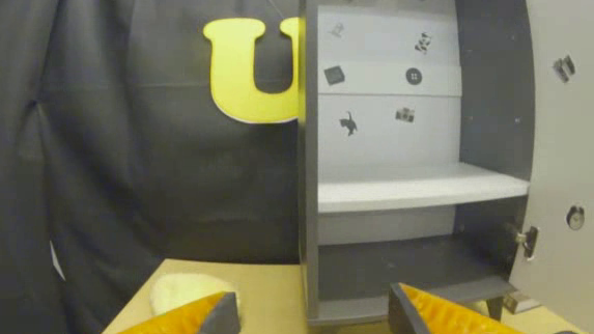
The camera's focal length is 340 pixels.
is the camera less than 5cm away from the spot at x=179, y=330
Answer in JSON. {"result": false}
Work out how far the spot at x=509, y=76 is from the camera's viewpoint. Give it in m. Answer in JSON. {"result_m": 0.478}
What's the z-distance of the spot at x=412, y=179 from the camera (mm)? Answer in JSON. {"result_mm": 539}
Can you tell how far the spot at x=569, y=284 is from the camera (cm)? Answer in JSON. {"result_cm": 31.8}
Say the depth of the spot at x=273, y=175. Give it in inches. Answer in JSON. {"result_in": 32.7}
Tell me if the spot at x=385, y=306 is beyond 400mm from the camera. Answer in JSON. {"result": true}
